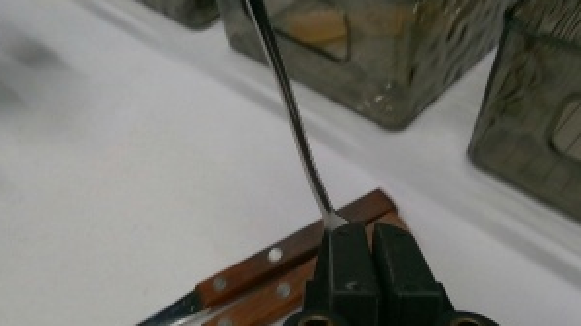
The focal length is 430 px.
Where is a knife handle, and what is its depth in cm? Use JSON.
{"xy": [275, 297], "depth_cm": 17.4}
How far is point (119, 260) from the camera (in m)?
0.203
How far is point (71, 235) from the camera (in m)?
0.214
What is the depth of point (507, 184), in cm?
21.3
